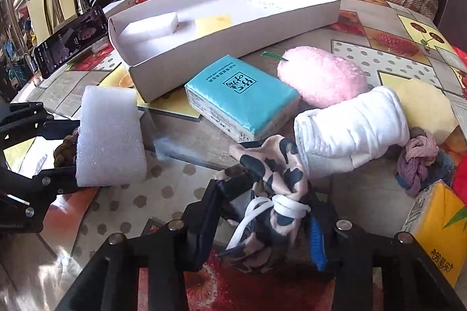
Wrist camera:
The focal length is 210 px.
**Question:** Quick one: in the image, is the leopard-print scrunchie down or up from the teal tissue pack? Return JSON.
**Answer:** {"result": "down"}

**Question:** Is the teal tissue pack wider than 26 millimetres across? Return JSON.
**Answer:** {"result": true}

